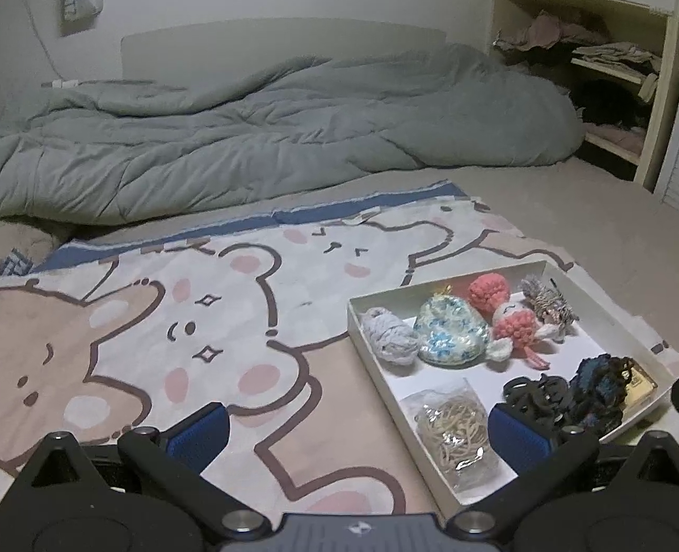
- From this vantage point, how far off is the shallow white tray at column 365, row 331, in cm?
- Around 43.7 cm.
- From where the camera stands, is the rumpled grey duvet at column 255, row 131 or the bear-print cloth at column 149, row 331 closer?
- The bear-print cloth.
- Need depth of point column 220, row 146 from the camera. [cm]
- Around 81.5 cm.
